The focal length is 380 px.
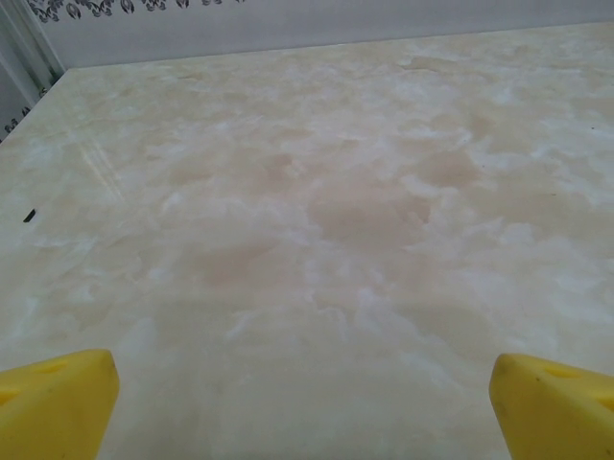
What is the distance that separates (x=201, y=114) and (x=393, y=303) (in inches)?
8.94

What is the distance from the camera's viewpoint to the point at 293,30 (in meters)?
0.398

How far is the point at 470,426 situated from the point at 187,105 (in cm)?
30.8

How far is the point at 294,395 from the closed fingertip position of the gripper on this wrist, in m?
0.074

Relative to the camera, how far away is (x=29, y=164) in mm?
292

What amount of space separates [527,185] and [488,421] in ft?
0.469

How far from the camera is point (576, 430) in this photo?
0.066m

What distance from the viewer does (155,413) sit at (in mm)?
160

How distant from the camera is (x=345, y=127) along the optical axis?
281mm

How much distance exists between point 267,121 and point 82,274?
171 millimetres

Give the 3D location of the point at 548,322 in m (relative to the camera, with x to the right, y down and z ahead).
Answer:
(0.111, 0.040, 0.168)

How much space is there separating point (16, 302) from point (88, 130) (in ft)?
0.553

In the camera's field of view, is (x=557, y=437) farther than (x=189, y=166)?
No

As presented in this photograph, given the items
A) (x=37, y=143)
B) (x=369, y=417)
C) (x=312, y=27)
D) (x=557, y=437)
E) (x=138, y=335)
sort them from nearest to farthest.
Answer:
1. (x=557, y=437)
2. (x=369, y=417)
3. (x=138, y=335)
4. (x=37, y=143)
5. (x=312, y=27)

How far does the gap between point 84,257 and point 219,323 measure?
0.328ft

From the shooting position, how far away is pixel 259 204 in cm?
23.6

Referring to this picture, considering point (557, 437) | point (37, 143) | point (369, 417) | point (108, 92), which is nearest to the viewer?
point (557, 437)

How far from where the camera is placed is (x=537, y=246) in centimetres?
19.4

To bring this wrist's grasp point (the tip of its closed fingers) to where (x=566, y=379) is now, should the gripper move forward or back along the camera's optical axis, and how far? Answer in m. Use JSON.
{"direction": "back", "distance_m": 0.019}

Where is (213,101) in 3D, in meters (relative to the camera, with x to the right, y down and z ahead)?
(-0.076, -0.115, 0.328)

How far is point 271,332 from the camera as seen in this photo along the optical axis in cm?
17.9

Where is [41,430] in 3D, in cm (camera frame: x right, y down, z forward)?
(-4.8, 3.7, 6.9)

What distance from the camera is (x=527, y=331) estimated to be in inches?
6.54

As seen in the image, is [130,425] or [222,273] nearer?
[130,425]

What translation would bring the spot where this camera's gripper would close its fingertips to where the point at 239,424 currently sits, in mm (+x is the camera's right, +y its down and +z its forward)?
(-26, 44, 60)

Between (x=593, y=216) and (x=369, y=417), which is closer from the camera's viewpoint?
(x=369, y=417)

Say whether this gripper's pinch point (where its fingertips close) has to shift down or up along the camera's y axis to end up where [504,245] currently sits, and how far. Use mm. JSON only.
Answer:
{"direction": "up", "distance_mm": 28}
